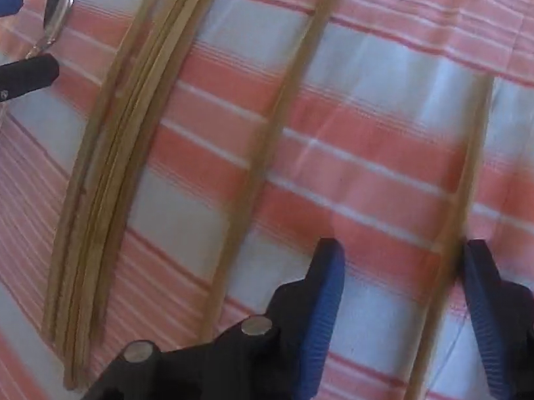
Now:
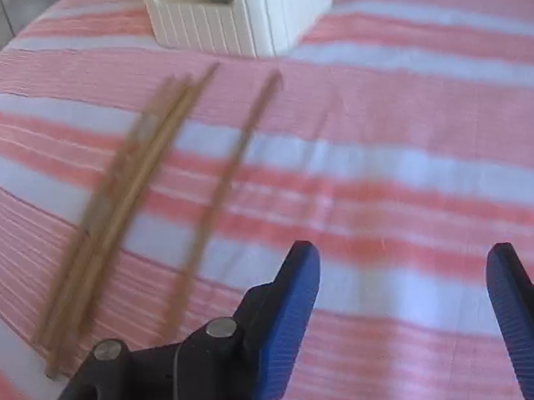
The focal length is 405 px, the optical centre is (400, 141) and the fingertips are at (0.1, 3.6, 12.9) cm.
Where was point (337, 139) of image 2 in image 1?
[473, 56]
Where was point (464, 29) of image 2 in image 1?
out of view
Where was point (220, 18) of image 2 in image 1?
out of view
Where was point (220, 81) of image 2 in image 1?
out of view
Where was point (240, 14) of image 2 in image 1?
out of view
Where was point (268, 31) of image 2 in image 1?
out of view
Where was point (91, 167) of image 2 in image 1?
[87, 75]
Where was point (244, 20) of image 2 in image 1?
out of view
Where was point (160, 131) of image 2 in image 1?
[180, 12]
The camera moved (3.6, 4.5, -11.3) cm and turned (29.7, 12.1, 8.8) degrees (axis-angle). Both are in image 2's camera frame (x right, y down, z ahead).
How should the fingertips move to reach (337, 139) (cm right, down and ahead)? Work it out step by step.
In image 1: (473, 56)
Lens distortion: small
Without the rotation = (473, 56) rotated by (-29.7, -12.1, -8.8) degrees = (388, 267)
Shift in y = 267 - 139 = 128 px
Pixels from centre = 267 - 141 = 126 px
Depth = (focal length * move down - pixels from centre * move ahead) / shift = (405 * 4.5 - 126 * (-11.3)) / 128 = (1822.5 - (-1423.8)) / 128 = 3246.3 / 128 = 25.4 cm
Right of the camera = (x - centre x) * depth / focal length = (337 - 400) * 25.4 / 405 = -4.0 cm
Down from the camera = (y - centre y) * depth / focal length = (139 - 141) * 25.4 / 405 = -0.1 cm
Offset = (right, down, depth) - fingertips = (-4.0, -0.1, 25.4) - (0.1, 3.6, 12.9) = (-4.1, -3.7, 12.5) cm
Between the fingers? no
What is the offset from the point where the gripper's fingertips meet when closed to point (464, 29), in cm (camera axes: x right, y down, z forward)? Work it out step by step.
In image 1: out of view, so can't triangulate
Depth by eye ~ 35.1 cm
Right of the camera ~ 5.7 cm
Down from the camera ~ -10.1 cm
Offset = (right, down, depth) - fingertips = (5.7, -10.1, 35.1) - (0.1, 3.6, 12.9) = (5.6, -13.7, 22.2) cm
Between the fingers? no
